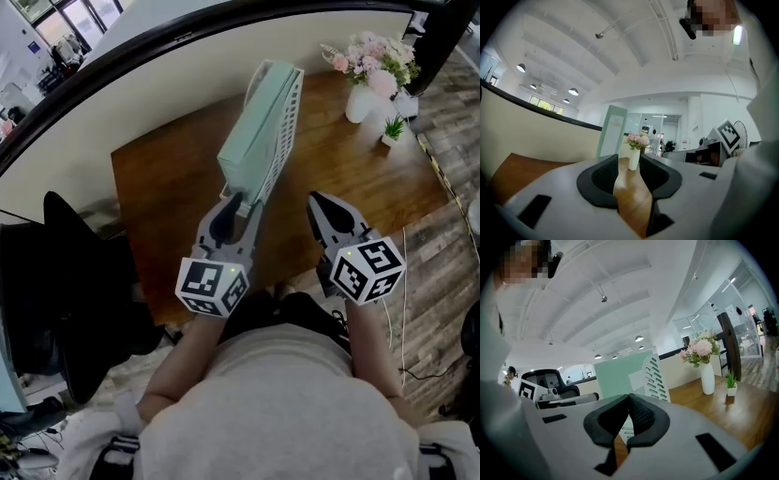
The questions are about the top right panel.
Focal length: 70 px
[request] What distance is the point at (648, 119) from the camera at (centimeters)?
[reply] Close to 366 centimeters.
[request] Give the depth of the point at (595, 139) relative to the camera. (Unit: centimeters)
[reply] Maybe 52 centimeters.
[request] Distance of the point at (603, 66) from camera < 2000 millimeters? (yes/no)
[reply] no
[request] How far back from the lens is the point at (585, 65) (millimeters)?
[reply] The depth is 2466 millimeters.
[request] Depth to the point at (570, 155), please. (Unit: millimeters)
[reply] Roughly 357 millimeters from the viewpoint.
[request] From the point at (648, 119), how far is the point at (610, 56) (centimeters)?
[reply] The distance is about 339 centimeters.
